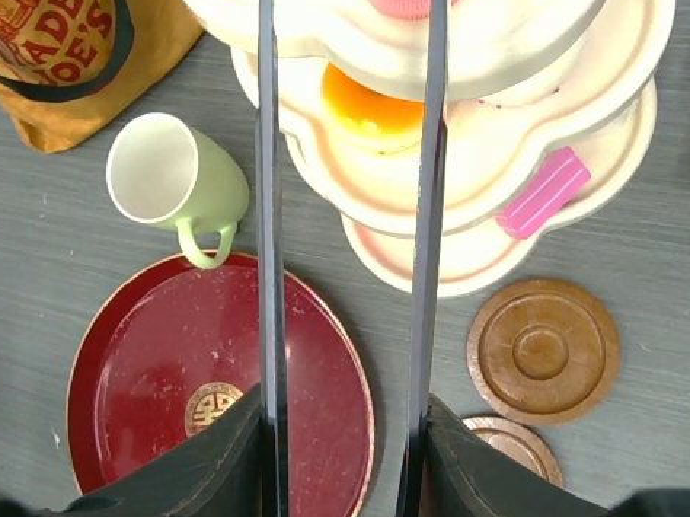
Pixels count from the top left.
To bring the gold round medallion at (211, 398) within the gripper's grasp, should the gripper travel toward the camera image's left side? yes
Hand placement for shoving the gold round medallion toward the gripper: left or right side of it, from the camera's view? left
